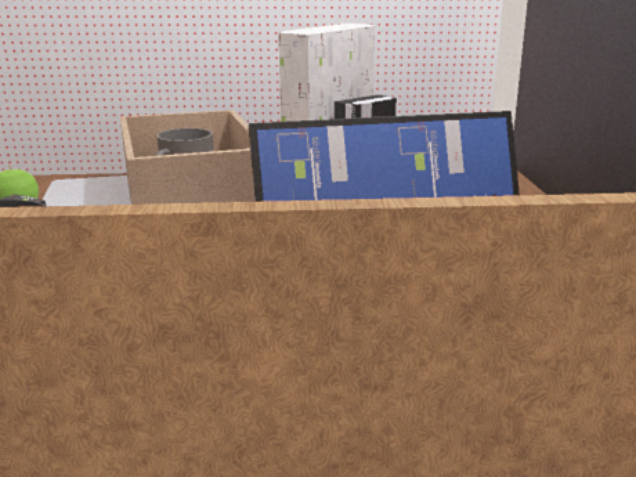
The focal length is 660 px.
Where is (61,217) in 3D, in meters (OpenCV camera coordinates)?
(-0.168, -0.014, 0.439)

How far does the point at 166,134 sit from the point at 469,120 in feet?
1.777

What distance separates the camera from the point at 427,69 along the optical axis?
144.4cm

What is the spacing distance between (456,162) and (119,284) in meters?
0.483

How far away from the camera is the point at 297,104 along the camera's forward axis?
993 millimetres

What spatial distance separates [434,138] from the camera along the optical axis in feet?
2.643

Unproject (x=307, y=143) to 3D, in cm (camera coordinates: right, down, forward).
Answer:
(-1.2, -11.2, 77.4)

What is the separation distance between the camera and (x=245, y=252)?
456mm

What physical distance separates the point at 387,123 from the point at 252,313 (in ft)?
1.299

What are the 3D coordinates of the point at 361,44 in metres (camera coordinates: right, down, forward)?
(0.071, -0.315, 1.075)

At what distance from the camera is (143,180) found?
3.032ft

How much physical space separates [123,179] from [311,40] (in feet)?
1.579

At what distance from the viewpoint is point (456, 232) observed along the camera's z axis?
45.9 centimetres

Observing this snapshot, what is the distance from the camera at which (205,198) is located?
3.149 feet

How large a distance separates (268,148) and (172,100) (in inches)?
29.41

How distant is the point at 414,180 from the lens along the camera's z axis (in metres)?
0.798

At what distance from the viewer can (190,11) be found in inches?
54.07
